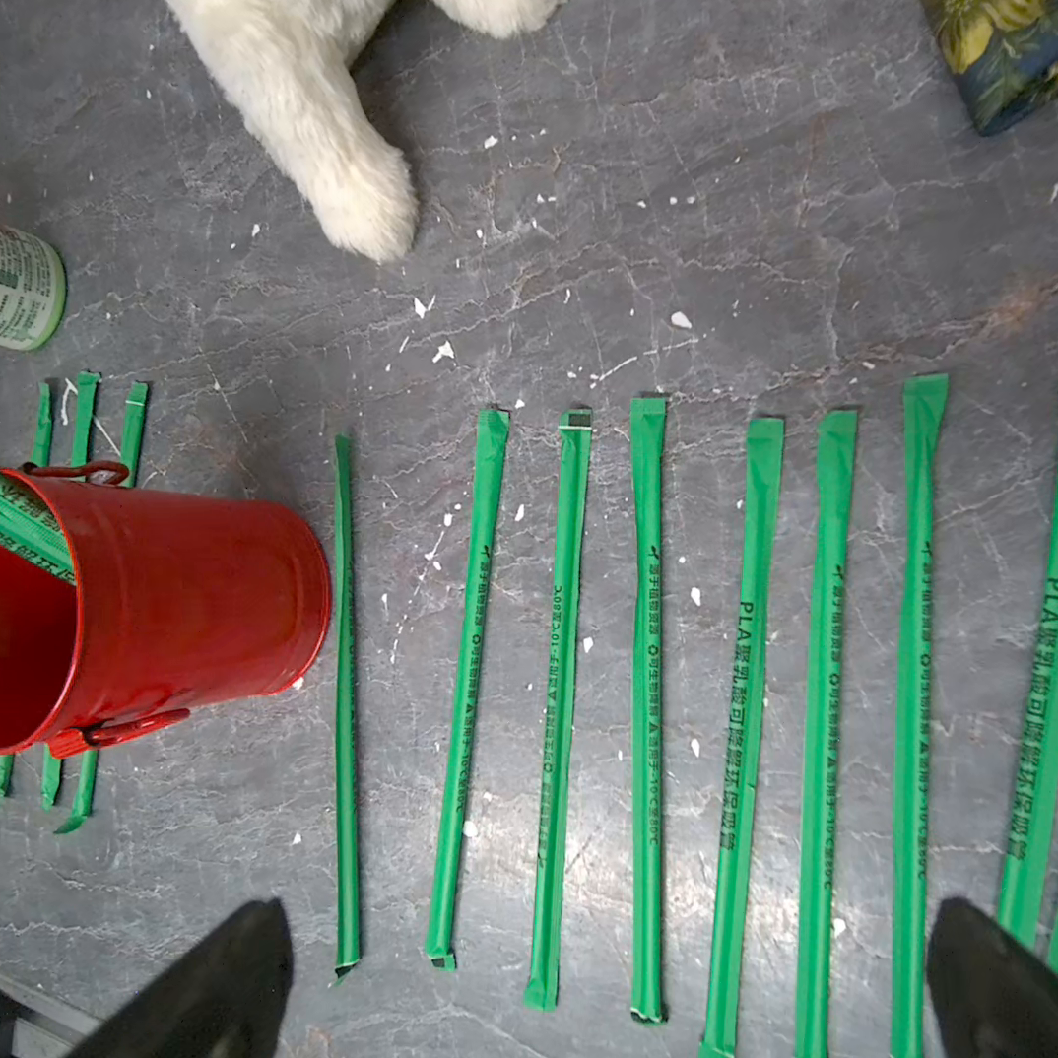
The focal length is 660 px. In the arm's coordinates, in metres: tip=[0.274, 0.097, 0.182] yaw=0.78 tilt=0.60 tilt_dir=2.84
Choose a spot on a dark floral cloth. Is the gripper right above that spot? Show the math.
Dark floral cloth: at (1030, 26)
Going straight down, the gripper lands at: (756, 721)
Error right in the picture: about 0.093 m
Error up in the picture: about 0.218 m
Picture right, in the arm's axes = (cos(yaw), sin(yaw)) = (cos(0.78), sin(0.78)) = (0.711, 0.703)
Picture up, in the arm's axes = (-sin(yaw), cos(yaw)) = (-0.703, 0.711)
Move = error right * picture right + error up * picture up = 0.093 * (0.711, 0.703) + 0.218 * (-0.703, 0.711) = (-0.087, 0.220) m
New position = tip + move = (0.274, 0.097) + (-0.087, 0.220) = (0.187, 0.317) m
Length of the move = sqrt((-0.087)^2 + 0.220^2) = 0.237 m
Lined up (within 0.02 m)? 0.237 >= 0.02, so no
